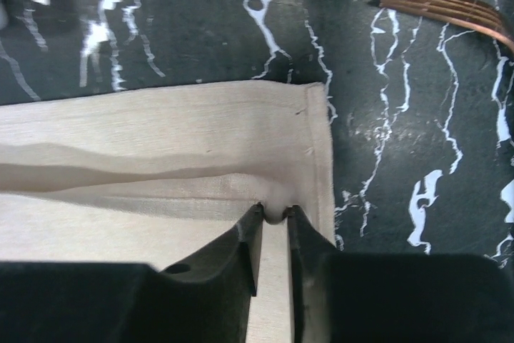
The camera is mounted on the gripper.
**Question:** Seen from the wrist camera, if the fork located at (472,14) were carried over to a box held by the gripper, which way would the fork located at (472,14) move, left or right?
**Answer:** Left

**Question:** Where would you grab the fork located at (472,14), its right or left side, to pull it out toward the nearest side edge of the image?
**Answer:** Right

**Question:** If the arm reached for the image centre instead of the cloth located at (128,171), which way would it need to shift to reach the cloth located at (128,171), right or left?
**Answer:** Left

